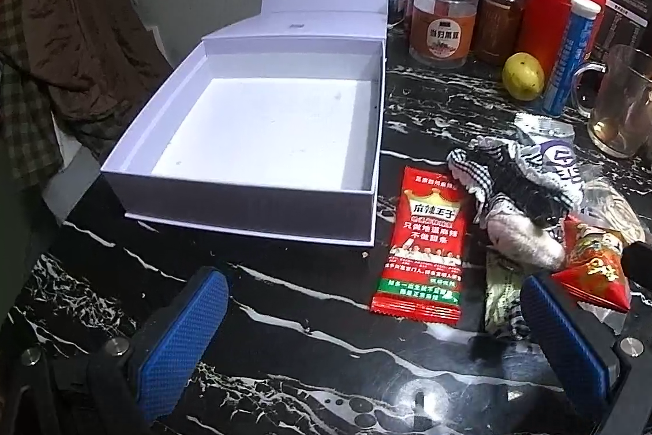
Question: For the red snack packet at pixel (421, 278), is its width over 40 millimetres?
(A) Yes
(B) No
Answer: A

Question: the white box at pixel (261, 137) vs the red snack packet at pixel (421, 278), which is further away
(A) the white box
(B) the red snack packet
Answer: A

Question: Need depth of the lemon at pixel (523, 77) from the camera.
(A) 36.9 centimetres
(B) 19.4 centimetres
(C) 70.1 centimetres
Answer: A

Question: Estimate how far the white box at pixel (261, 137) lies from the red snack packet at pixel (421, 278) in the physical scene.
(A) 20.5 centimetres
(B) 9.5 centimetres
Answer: A

